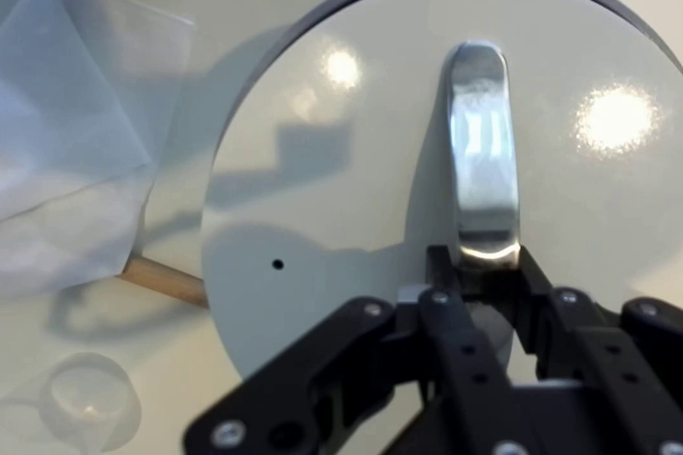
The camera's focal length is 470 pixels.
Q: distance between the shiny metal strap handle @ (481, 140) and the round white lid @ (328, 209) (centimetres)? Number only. 6.4
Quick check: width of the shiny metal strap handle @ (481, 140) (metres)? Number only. 0.021
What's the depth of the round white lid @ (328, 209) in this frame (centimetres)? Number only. 18.2
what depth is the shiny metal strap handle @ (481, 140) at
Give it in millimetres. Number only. 158
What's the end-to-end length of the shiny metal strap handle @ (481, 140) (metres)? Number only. 0.080
